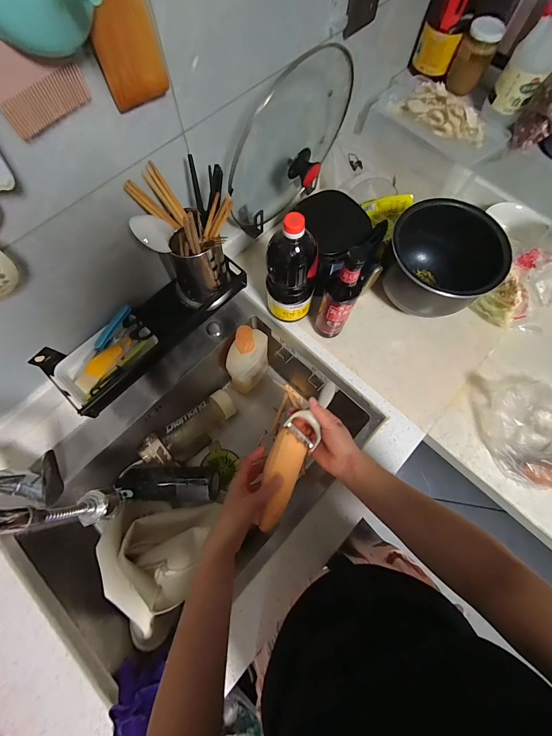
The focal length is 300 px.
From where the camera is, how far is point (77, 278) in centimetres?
48.3

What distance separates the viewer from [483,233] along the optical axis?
592mm

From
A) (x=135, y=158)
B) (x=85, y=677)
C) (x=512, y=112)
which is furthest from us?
(x=512, y=112)

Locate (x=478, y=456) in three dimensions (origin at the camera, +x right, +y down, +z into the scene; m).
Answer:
(0.406, 0.177, 0.602)

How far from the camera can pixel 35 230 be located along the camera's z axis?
1.272 ft

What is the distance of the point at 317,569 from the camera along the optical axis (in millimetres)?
544

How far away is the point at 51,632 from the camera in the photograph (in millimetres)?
490

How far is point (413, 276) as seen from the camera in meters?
0.552

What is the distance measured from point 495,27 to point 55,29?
2.764 feet

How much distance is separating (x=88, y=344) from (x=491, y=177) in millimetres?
1021

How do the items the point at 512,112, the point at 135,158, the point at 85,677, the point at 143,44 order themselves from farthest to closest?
the point at 512,112 → the point at 85,677 → the point at 135,158 → the point at 143,44

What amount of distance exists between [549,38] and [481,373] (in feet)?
2.118

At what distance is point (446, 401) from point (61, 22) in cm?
75.3

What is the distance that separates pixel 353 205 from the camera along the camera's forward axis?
0.660 meters

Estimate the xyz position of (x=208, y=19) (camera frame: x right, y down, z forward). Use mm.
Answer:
(-88, -454, 390)

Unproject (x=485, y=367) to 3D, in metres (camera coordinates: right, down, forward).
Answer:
(0.461, -0.001, 0.659)

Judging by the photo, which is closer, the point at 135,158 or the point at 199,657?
the point at 199,657

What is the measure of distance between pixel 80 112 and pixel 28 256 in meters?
0.188

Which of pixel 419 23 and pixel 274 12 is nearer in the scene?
pixel 274 12

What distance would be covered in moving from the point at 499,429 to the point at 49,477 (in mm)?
816

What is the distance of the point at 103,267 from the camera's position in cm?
50.1

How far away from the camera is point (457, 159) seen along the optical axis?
0.643m

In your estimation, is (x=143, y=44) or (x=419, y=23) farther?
(x=419, y=23)
